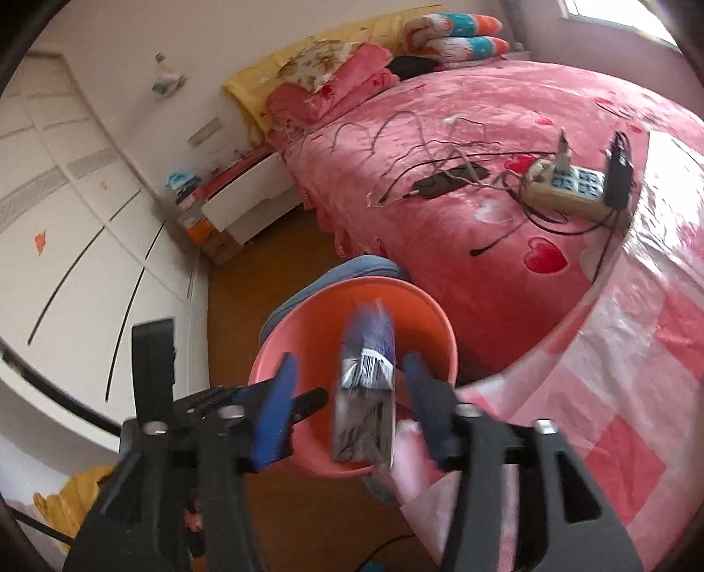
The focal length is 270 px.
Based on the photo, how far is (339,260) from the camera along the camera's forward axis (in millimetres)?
1186

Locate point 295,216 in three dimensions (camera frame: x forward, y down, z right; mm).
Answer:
(1643, -472, -377)

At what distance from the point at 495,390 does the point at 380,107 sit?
1.25 meters

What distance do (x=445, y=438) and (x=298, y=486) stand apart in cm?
86.7

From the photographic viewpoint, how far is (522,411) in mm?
104

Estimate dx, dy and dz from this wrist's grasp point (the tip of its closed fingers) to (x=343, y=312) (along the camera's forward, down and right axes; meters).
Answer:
(0.204, -0.011, -0.015)

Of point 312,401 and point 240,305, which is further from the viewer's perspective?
point 240,305

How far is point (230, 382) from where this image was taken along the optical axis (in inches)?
40.16

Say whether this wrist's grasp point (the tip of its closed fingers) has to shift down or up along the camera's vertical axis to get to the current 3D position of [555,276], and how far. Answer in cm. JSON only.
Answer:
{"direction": "up", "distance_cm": 5.1}

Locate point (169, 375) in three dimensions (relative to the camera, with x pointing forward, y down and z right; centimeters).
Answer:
(12.5, 4.9, -10.8)

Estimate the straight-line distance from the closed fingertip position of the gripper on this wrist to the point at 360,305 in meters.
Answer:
0.19

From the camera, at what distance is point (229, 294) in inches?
56.57

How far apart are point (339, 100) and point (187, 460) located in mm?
1461

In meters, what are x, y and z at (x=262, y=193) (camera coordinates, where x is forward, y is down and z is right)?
(1.342, -0.528, -0.501)

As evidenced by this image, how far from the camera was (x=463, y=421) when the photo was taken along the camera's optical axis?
0.07 m

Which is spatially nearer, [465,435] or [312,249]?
[465,435]

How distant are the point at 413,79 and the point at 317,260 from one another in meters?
1.22

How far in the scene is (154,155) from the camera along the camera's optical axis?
128.9 centimetres

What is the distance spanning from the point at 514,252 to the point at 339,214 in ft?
1.67

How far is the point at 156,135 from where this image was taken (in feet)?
3.99

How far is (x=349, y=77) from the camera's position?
1056 mm

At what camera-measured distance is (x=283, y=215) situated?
5.381ft

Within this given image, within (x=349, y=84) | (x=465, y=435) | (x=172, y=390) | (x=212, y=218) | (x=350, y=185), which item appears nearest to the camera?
(x=465, y=435)

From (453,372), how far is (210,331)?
4.605ft

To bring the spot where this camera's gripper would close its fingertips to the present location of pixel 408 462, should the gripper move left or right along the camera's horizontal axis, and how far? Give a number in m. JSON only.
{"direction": "right", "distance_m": 0.028}

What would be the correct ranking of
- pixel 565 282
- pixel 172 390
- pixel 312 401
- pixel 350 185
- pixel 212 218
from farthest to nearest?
pixel 212 218, pixel 350 185, pixel 565 282, pixel 312 401, pixel 172 390

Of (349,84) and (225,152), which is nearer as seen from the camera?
(349,84)
